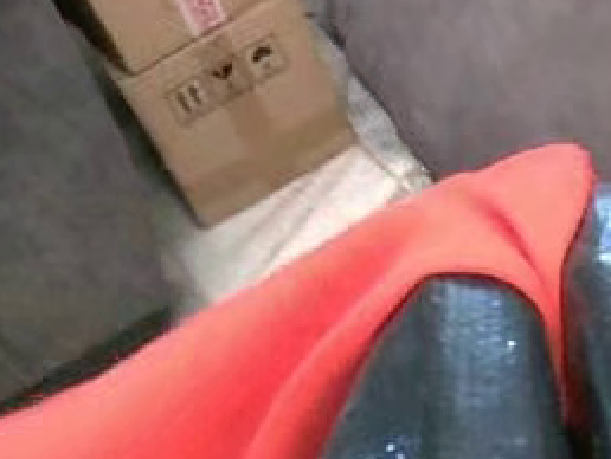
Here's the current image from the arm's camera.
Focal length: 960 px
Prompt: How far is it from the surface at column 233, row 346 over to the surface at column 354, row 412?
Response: 0.026 m

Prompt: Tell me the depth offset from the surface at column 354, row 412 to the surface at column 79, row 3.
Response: 0.996 m

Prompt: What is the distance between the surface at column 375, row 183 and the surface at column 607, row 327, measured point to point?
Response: 1.104 m

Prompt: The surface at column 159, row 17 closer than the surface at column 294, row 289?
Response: nope

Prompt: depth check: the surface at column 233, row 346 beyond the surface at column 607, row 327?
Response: yep

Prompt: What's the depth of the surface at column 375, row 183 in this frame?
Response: 1.164 m

